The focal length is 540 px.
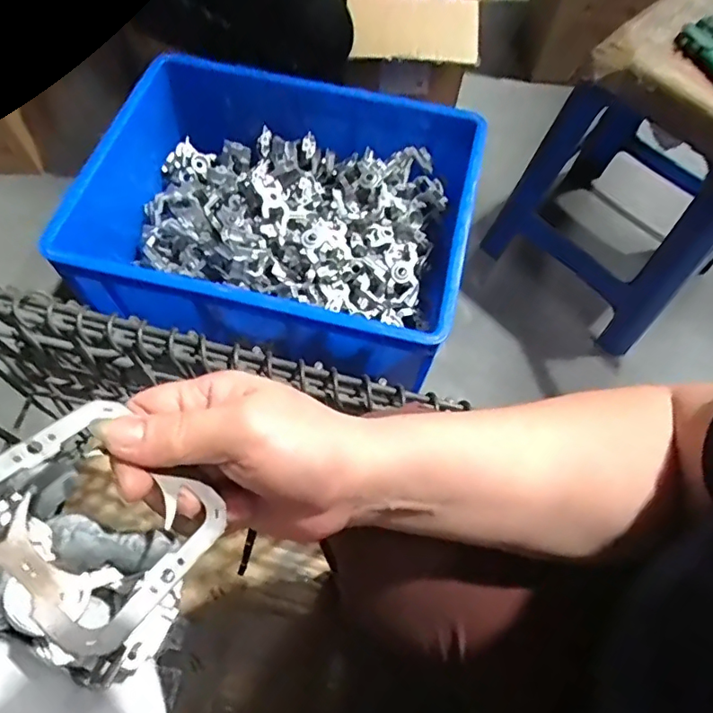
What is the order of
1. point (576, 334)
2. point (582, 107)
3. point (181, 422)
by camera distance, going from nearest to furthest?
point (181, 422), point (582, 107), point (576, 334)

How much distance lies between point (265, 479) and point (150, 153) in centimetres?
81.0

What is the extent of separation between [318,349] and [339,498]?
0.508m

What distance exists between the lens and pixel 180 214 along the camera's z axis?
0.875m

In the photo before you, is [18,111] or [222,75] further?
[18,111]

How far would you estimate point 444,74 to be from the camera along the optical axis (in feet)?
3.330

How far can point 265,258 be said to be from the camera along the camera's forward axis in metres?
0.758

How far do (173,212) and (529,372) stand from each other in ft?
2.168

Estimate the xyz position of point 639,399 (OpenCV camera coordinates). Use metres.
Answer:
(0.157, 0.024, 0.299)

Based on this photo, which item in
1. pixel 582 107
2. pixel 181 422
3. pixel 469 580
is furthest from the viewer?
pixel 582 107

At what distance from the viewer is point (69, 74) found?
46.92 inches

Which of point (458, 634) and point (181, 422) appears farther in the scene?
point (458, 634)

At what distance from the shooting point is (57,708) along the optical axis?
0.189 m

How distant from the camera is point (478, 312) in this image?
963mm

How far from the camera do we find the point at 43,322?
41.6cm

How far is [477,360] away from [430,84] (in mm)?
547

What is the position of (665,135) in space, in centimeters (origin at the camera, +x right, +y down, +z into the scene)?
(38.9, -27.8, 67.8)

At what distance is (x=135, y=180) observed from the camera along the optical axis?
85.0 cm

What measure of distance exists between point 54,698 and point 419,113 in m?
0.853

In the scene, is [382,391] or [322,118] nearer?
[382,391]

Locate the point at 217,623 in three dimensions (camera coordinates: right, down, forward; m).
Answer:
(-0.163, 0.314, 0.635)

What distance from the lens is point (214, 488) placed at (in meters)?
0.225

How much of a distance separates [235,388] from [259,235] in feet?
1.943
